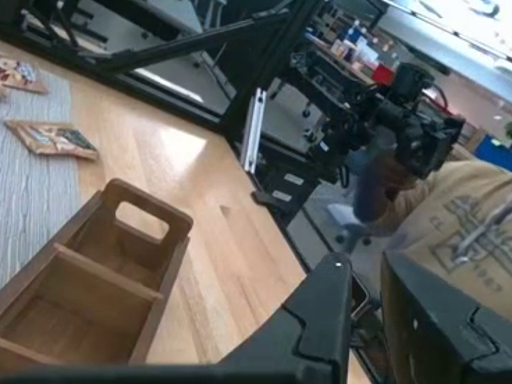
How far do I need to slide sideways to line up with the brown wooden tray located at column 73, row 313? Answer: 169 millimeters to the left
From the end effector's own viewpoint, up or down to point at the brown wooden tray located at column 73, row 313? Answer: down
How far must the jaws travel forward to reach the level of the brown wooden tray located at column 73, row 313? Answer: ~145 millimeters
